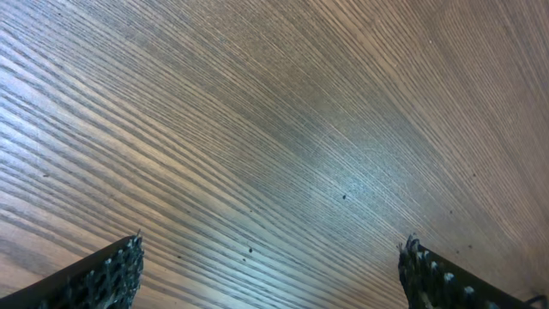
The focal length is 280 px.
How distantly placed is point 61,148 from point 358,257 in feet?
0.859

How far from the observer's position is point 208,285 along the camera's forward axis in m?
0.235

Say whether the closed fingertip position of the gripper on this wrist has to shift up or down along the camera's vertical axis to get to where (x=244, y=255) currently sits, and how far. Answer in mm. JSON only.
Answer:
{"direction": "down", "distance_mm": 51}

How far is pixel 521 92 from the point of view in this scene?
0.257 m

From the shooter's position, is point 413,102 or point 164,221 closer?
point 164,221

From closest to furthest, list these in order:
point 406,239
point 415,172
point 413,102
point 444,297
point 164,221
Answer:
point 444,297
point 164,221
point 413,102
point 415,172
point 406,239

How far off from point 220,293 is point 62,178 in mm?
155

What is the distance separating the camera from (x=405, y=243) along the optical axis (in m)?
0.290

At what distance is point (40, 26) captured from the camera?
0.141 meters

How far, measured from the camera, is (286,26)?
17.6cm

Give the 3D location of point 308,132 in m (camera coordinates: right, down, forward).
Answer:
(0.025, -0.017, 0.208)

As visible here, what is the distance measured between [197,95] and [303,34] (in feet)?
0.258

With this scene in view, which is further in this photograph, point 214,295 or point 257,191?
point 214,295

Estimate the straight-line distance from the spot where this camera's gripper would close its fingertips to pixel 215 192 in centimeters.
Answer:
11.8

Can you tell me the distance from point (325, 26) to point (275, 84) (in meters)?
0.050

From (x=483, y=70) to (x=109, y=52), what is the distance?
0.282 meters

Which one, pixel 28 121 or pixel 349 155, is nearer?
pixel 28 121

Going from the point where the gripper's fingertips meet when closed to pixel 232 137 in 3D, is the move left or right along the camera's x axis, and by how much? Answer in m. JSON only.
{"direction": "left", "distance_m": 0.028}

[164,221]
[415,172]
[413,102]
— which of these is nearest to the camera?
[164,221]

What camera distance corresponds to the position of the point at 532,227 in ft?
1.156

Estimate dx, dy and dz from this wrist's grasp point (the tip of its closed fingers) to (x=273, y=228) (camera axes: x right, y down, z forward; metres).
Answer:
(-0.001, 0.028, 0.137)

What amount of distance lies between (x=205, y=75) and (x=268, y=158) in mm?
72

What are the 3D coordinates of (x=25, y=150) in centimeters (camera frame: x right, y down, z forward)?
(-14.5, -0.2, 15.9)

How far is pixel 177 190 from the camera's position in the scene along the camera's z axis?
0.643 ft

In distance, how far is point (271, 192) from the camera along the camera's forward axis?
0.717ft

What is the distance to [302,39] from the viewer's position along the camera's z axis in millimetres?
182

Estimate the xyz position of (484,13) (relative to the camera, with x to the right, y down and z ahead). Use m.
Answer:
(0.162, -0.110, 0.214)
